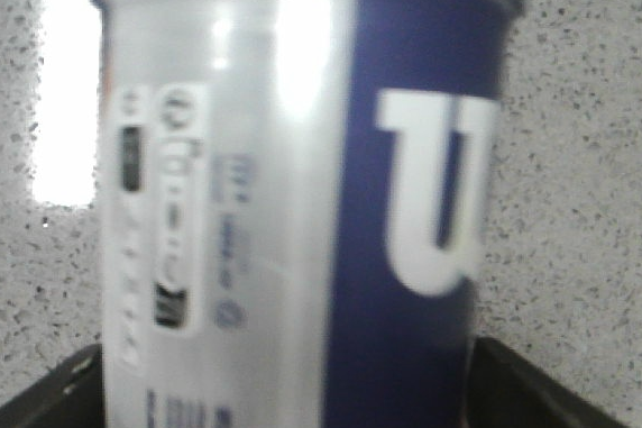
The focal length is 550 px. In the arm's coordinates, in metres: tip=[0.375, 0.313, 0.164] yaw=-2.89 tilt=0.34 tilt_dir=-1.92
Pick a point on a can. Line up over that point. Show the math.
Can: pixel (300, 121)
Spot straight below the gripper: (304, 383)
Error right in the picture ≈ -0.007 m
Error up in the picture ≈ 0.050 m
Picture right, in the arm's axes = (cos(yaw), sin(yaw)) = (cos(-2.89), sin(-2.89)) = (-0.969, -0.249)
Picture up, in the arm's axes = (-sin(yaw), cos(yaw)) = (0.249, -0.969)
Move = error right × picture right + error up × picture up = -0.007 × (-0.969, -0.249) + 0.050 × (0.249, -0.969) = (0.019, -0.047) m
New position = tip + move = (0.375, 0.313) + (0.019, -0.047) = (0.394, 0.266) m
Length of the move = √(0.019² + (-0.047)²) = 0.051 m
Already lined up (within 0.02 m)? 0.051 ≥ 0.02, so no
